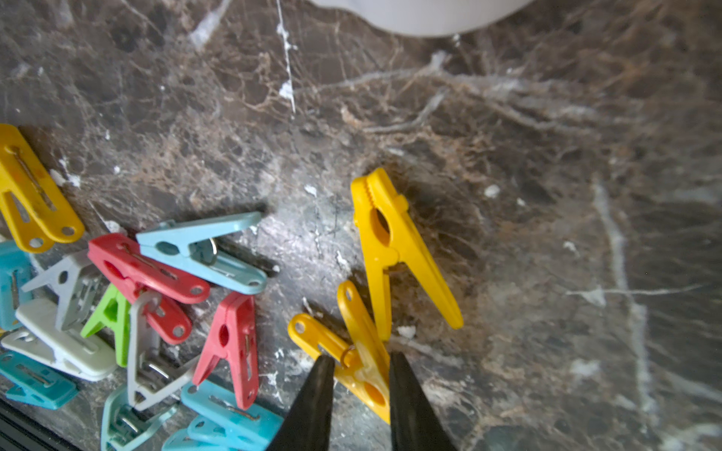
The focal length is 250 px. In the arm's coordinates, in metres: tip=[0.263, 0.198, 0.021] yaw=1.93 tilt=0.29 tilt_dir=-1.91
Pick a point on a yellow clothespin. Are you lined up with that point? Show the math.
Yellow clothespin: pixel (363, 375)
Going straight down, the gripper lands at: (361, 368)
Error right in the picture ≈ 0.001 m
Error up in the picture ≈ -0.003 m
Picture right, in the arm's axes = (cos(yaw), sin(yaw)) = (cos(1.93), sin(1.93)) = (-0.352, 0.936)
Picture up, in the arm's axes = (-sin(yaw), cos(yaw)) = (-0.936, -0.352)
Move = error right × picture right + error up × picture up = 0.001 × (-0.352, 0.936) + (-0.003) × (-0.936, -0.352) = (0.002, 0.002) m
New position = tip + move = (0.263, 0.198) + (0.002, 0.002) = (0.265, 0.200) m
Length of the move = √(0.002² + 0.002²) = 0.003 m
Lined up (within 0.02 m)? 0.003 < 0.02, so yes
